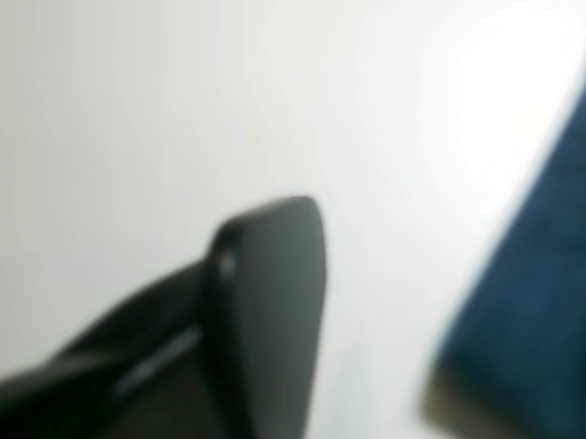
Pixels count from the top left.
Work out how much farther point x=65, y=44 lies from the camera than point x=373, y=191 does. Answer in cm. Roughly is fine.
3 cm
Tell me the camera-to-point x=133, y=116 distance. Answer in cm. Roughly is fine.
16 cm
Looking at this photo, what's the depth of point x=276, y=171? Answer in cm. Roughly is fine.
15 cm
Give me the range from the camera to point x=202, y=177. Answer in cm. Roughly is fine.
15 cm
